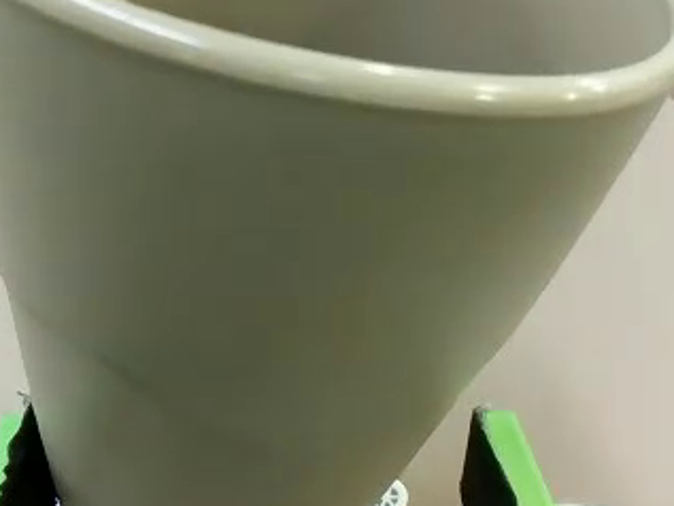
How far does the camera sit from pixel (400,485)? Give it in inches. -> 7.7
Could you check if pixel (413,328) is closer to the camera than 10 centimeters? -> Yes
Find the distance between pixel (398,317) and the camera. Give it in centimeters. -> 6.4
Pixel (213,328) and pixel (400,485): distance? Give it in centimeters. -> 14.5
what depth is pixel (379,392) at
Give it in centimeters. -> 7.5
